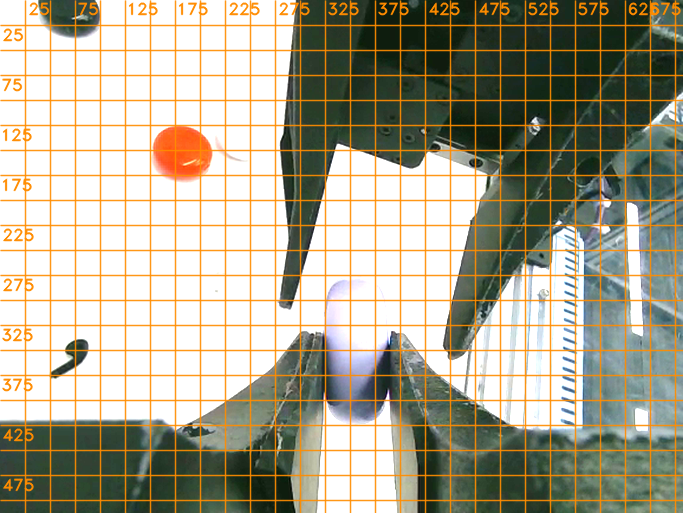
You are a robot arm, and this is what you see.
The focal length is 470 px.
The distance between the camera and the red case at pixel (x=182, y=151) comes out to 398 millimeters.
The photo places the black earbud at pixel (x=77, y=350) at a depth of 328 millimeters.
